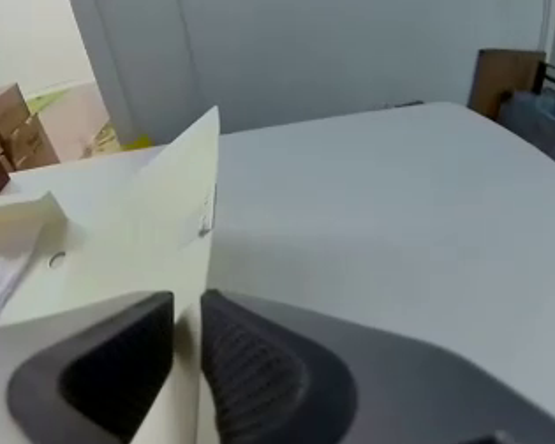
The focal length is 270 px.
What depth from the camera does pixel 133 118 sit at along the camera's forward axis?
865mm

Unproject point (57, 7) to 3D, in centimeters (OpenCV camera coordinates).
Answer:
(-93.7, -95.7, 65.7)

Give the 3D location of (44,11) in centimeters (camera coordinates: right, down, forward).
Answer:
(-100.9, -95.2, 64.3)

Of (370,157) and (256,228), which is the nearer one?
(256,228)

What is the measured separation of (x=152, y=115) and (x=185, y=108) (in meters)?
0.14

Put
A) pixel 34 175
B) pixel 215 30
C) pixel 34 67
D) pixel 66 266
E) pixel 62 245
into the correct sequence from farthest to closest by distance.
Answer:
1. pixel 34 67
2. pixel 215 30
3. pixel 34 175
4. pixel 62 245
5. pixel 66 266

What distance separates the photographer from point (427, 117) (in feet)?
1.67

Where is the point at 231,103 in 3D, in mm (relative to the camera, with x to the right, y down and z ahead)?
(-157, -449, 938)

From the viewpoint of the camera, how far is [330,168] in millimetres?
406

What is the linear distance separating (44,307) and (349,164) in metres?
0.44

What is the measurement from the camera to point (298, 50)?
856mm

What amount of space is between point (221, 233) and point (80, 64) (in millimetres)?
1284

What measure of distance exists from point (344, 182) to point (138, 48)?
83.0 centimetres

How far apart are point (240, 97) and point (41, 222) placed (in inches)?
32.96

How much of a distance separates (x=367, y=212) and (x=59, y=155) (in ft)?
5.57

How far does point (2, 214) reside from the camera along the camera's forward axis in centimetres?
24.4

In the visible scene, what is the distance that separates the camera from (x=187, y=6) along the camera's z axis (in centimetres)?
64.9

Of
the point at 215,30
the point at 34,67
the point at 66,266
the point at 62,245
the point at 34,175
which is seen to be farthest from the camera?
the point at 34,67

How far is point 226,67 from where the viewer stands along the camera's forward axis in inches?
32.87

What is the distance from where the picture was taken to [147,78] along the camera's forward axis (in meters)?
0.78

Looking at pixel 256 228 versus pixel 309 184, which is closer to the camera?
pixel 256 228

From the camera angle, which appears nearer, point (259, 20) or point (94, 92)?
point (259, 20)

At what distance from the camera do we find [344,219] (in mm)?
337
